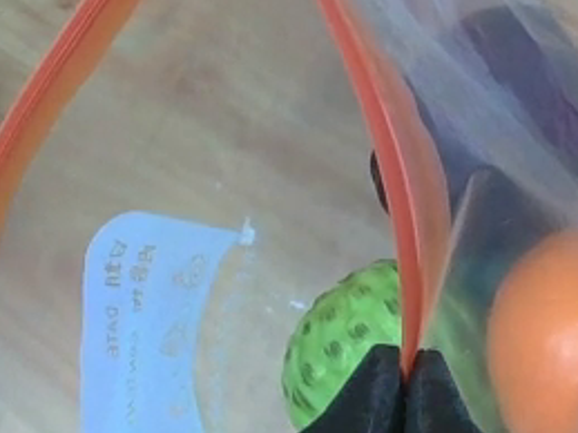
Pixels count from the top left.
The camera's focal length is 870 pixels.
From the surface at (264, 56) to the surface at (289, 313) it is 12.5 cm.
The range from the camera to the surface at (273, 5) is 43.5 cm.
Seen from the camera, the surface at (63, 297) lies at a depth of 43.8 cm.
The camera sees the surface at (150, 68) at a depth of 45.0 cm.
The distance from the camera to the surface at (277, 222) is 40.8 cm.
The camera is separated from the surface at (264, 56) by 43.0 cm.
